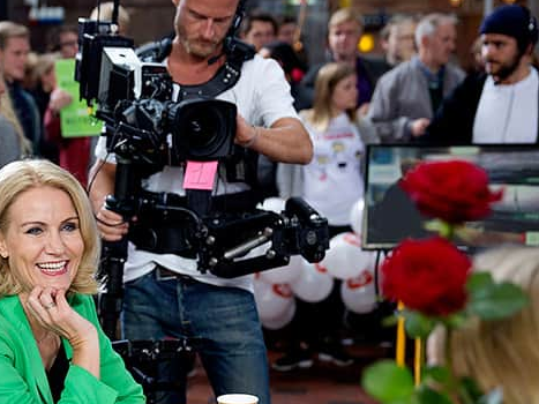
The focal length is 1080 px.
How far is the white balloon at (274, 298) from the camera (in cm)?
610.2
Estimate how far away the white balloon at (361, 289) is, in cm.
607.8
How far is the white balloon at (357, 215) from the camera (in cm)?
566.0
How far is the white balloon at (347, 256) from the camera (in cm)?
590.2
